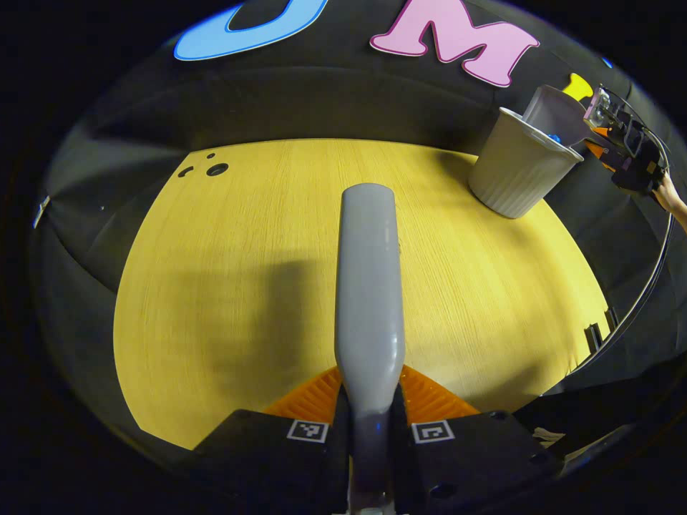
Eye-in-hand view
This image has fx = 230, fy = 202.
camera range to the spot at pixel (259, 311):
0.265 m
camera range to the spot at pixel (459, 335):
0.256 m
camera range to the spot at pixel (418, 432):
0.057 m
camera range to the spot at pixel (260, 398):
0.201 m
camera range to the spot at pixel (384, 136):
0.520 m
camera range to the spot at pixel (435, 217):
0.384 m
